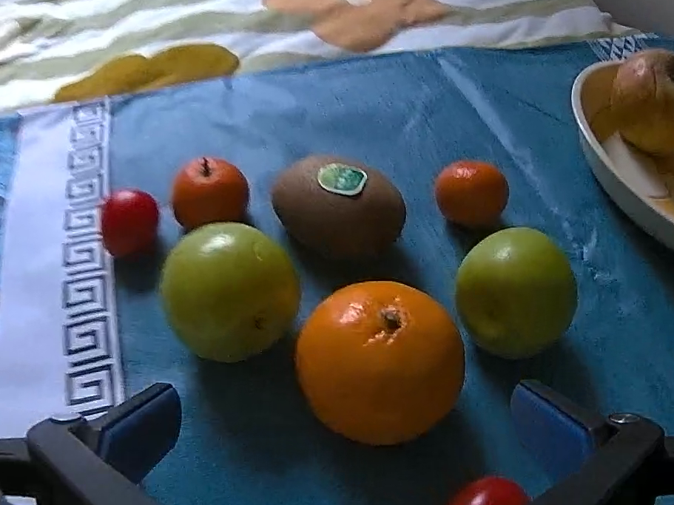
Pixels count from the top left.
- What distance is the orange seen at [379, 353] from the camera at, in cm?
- 18.0 cm
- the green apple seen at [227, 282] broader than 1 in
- Yes
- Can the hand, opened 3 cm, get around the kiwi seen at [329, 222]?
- No
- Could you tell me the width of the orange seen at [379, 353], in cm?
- 6.0 cm
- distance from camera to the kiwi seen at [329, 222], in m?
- 0.240 m
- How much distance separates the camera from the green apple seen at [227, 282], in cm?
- 19.8 cm
